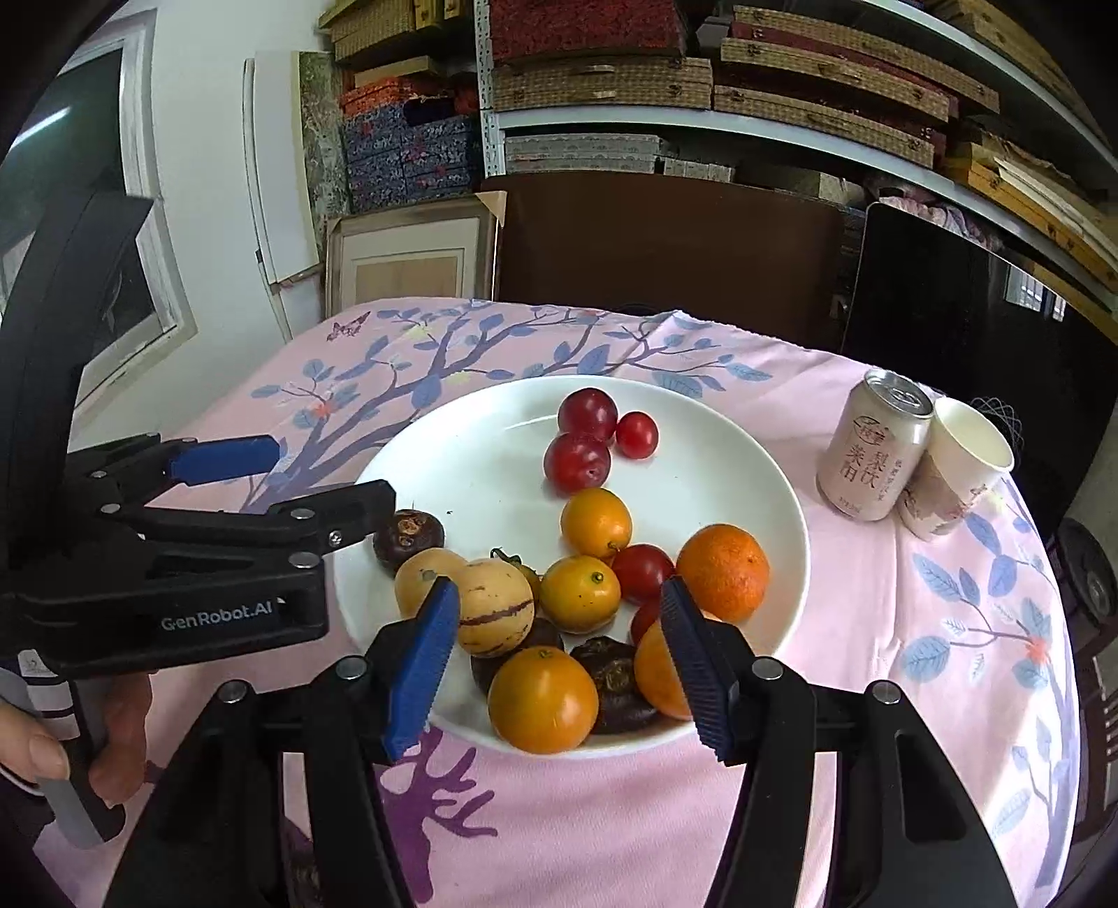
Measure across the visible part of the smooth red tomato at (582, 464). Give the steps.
Real size ≈ 3.9 cm
Opposite edges: (543, 464), (611, 464)
Size in pixels = 611 - 543 = 68 px
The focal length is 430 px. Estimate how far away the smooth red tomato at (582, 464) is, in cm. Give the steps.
Depth = focal length · real size / size in pixels = 430 · 3.9 / 68 = 24.7 cm
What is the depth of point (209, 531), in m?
0.076
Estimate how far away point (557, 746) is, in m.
0.123
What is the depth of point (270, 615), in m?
0.081
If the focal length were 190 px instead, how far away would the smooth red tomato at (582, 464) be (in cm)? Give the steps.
Depth = focal length · real size / size in pixels = 190 · 3.9 / 68 = 10.9 cm
